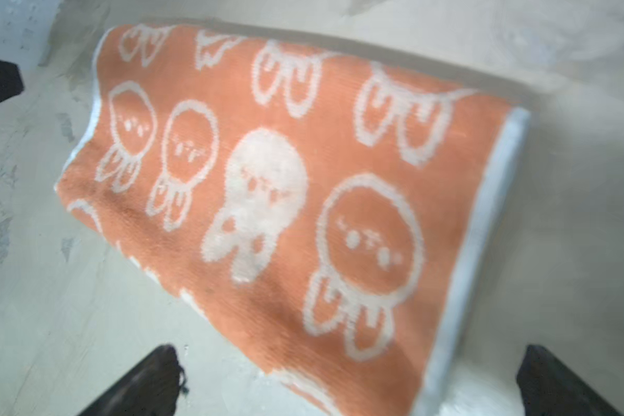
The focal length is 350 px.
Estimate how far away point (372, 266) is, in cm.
13.7
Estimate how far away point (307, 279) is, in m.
0.15
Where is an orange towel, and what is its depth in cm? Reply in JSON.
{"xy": [294, 179], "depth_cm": 15.9}
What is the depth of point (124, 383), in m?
0.08
